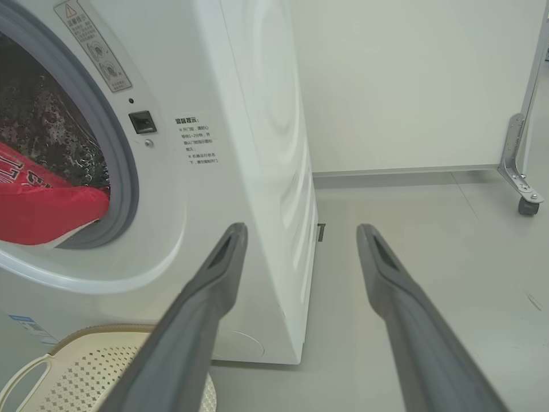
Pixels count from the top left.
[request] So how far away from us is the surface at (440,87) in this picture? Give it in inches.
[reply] It's about 28.7 in away.
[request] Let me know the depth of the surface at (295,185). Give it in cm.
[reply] About 52.3 cm from the camera.
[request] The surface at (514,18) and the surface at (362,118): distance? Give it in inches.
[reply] Best guess: 15.8 in.
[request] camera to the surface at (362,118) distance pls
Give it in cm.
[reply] Looks like 81.0 cm.
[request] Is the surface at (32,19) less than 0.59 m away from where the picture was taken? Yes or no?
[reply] Yes
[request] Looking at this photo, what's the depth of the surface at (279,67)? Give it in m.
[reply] It's roughly 0.449 m from the lens.
